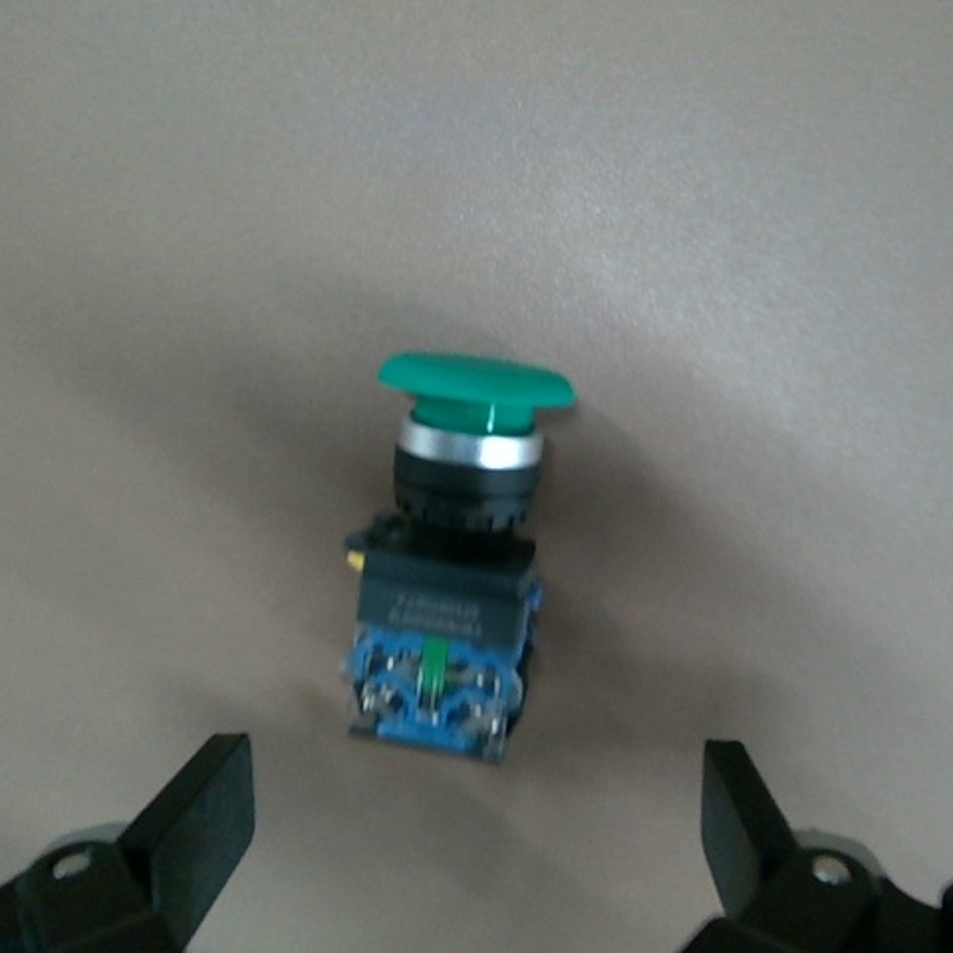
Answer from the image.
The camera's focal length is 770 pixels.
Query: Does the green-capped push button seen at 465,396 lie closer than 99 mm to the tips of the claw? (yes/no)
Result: Yes.
